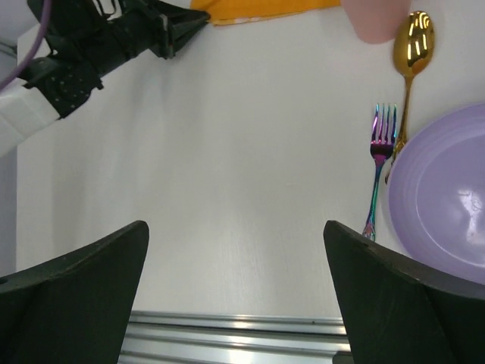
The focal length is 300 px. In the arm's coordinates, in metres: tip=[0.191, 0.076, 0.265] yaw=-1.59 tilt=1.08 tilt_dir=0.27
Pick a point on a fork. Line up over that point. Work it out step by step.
Fork: pixel (383, 142)
Where the gripper would land: (334, 225)
Gap right in the image ~ 0.062 m
Gap up in the image ~ 0.099 m
Image right, in the arm's axes = (cos(yaw), sin(yaw)) = (cos(-1.59), sin(-1.59)) = (-0.019, -1.000)
Image up, in the arm's axes = (-sin(yaw), cos(yaw)) = (1.000, -0.019)
Move = gap right * image right + gap up * image up = 0.062 * (-0.019, -1.000) + 0.099 * (1.000, -0.019) = (0.098, -0.064) m
Goal = tip + move = (0.191, 0.076) + (0.098, -0.064) = (0.289, 0.012) m
Length of the move = sqrt(0.098**2 + (-0.064)**2) = 0.117 m
Already lined up (within 0.02 m)? 0.117 >= 0.02, so no
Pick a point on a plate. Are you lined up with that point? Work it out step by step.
Plate: pixel (436, 183)
Where the gripper would land: (334, 225)
Gap right in the image ~ 0.114 m
Gap up in the image ~ 0.045 m
Image right, in the arm's axes = (cos(yaw), sin(yaw)) = (cos(-1.59), sin(-1.59)) = (-0.019, -1.000)
Image up, in the arm's axes = (-sin(yaw), cos(yaw)) = (1.000, -0.019)
Move = gap right * image right + gap up * image up = 0.114 * (-0.019, -1.000) + 0.045 * (1.000, -0.019) = (0.043, -0.115) m
Goal = tip + move = (0.191, 0.076) + (0.043, -0.115) = (0.234, -0.039) m
Length of the move = sqrt(0.043**2 + (-0.115)**2) = 0.123 m
Lined up (within 0.02 m)? 0.123 >= 0.02, so no
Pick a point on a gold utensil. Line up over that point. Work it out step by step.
Gold utensil: pixel (414, 39)
Where the gripper would land: (334, 225)
Gap right in the image ~ 0.102 m
Gap up in the image ~ 0.205 m
Image right, in the arm's axes = (cos(yaw), sin(yaw)) = (cos(-1.59), sin(-1.59)) = (-0.019, -1.000)
Image up, in the arm's axes = (-sin(yaw), cos(yaw)) = (1.000, -0.019)
Move = gap right * image right + gap up * image up = 0.102 * (-0.019, -1.000) + 0.205 * (1.000, -0.019) = (0.203, -0.106) m
Goal = tip + move = (0.191, 0.076) + (0.203, -0.106) = (0.394, -0.030) m
Length of the move = sqrt(0.203**2 + (-0.106)**2) = 0.229 m
Already lined up (within 0.02 m)? 0.229 >= 0.02, so no
